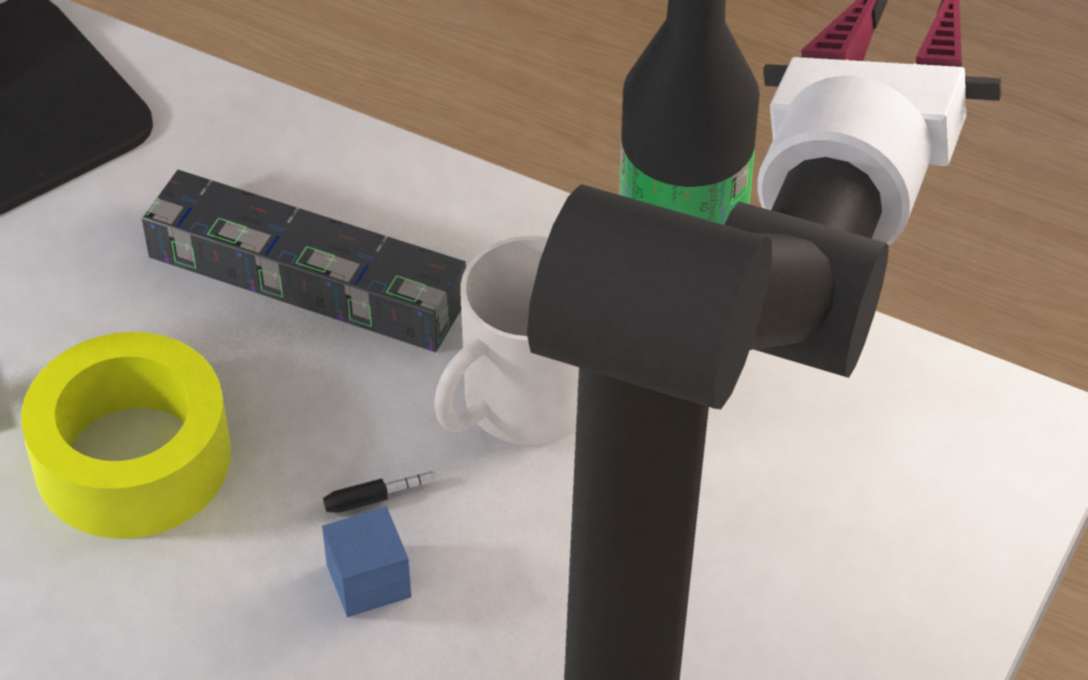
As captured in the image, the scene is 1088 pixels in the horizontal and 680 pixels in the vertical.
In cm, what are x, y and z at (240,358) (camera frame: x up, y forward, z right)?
(-1.1, 145.9, -18.3)

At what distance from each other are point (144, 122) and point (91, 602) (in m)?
0.368

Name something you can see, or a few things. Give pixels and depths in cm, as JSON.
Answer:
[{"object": "box", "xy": [305, 259], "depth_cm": 146.0}]

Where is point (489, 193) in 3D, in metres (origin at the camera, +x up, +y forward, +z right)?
(0.094, 1.547, -0.035)

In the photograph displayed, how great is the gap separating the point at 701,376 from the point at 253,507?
61.8cm

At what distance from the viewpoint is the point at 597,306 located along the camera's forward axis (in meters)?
0.817

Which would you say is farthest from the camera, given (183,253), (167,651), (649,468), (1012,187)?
(1012,187)

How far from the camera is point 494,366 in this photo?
136.9cm

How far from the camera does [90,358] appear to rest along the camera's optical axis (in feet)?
4.581

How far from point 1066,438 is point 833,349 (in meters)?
0.416

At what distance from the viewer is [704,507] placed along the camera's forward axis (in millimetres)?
1386

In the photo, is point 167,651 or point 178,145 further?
point 178,145

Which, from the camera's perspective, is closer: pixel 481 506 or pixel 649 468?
pixel 649 468

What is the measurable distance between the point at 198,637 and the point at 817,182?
1.499 feet

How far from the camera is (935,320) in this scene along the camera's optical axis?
2.611 metres

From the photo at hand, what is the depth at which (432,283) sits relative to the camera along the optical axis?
4.749 feet

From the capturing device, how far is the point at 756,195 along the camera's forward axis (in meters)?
2.731

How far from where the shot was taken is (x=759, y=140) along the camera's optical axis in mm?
2787
